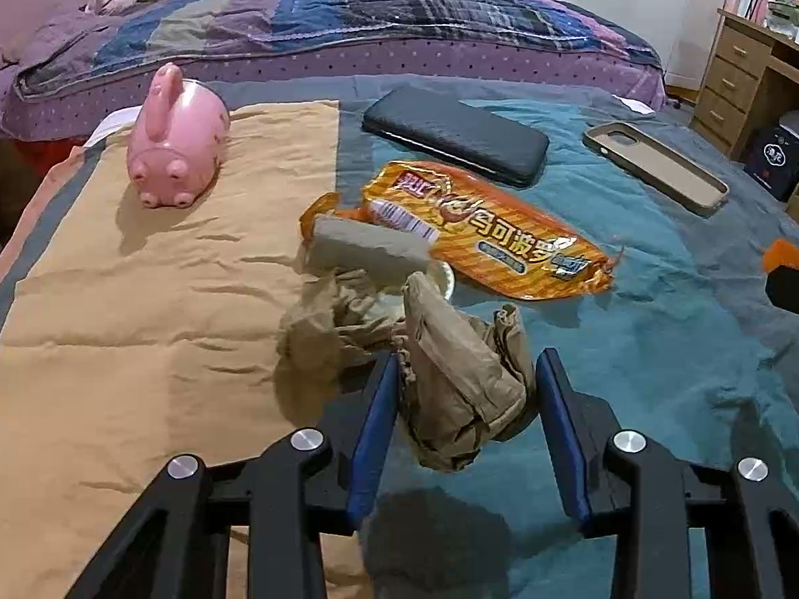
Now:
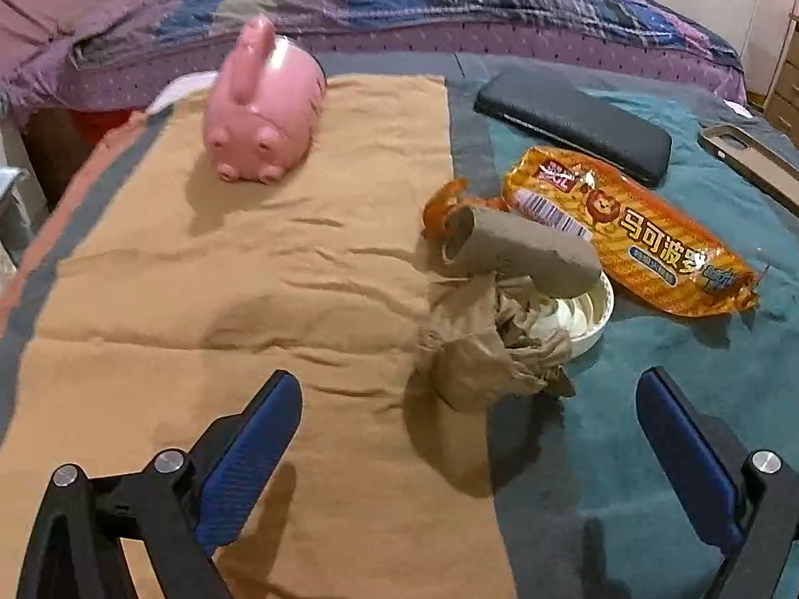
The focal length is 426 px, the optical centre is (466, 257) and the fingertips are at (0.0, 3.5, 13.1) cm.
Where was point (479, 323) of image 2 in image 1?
[320, 308]
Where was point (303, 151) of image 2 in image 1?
[211, 177]
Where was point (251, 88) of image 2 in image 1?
[163, 128]
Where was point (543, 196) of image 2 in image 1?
[396, 203]
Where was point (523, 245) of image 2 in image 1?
[356, 245]
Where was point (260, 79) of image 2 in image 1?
[170, 119]
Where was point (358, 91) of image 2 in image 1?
[261, 119]
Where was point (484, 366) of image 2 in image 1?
[319, 340]
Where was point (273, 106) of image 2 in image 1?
[181, 141]
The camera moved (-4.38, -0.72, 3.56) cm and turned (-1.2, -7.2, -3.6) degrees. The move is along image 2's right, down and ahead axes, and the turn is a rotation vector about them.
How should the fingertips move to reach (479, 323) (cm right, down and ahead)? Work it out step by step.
Same point in image 1: (320, 308)
Lens distortion: too large to triangulate
Depth by eye ≈ 13.8 cm
Right of the camera = (x − centre x) × depth / focal length = (479 − 466) × 13.8 / 426 = 0.4 cm
Down from the camera = (y − centre y) × depth / focal length = (323 − 257) × 13.8 / 426 = 2.1 cm
Offset = (right, down, depth) − fingertips = (0.4, 2.1, 13.8) − (0.0, 3.5, 13.1) = (0.4, -1.4, 0.7) cm
Is that point where the fingertips would close? maybe
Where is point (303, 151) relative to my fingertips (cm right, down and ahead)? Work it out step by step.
Same point in image 1: (211, 177)
Lens distortion: too large to triangulate
Depth by eye ≈ 24.3 cm
Right of the camera ≈ -10.1 cm
Down from the camera ≈ -6.5 cm
Offset = (right, down, depth) − fingertips = (-10.1, -6.5, 24.3) − (0.0, 3.5, 13.1) = (-10.1, -10.0, 11.2) cm
Is that point where the fingertips would close? no
